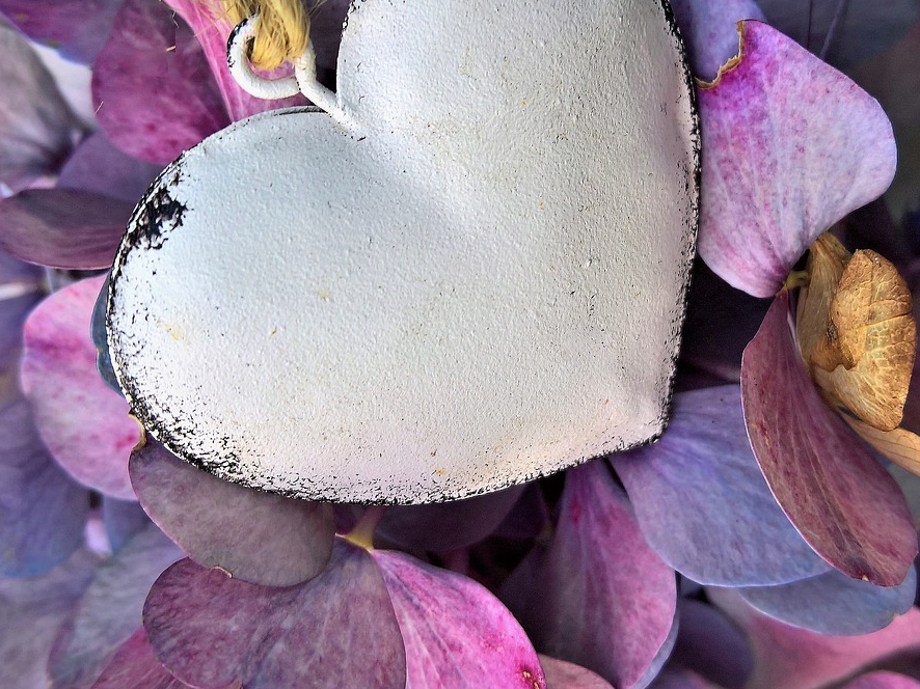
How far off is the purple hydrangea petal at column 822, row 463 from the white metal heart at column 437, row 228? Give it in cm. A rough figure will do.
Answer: My estimate is 4cm.
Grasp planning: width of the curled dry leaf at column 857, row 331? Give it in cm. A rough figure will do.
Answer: About 1cm, judging by the image.
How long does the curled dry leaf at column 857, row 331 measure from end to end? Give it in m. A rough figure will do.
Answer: Around 0.02m long.
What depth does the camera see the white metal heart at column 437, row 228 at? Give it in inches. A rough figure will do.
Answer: 6in or so.
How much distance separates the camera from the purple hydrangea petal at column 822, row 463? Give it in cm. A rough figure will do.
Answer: Estimated at 15cm.
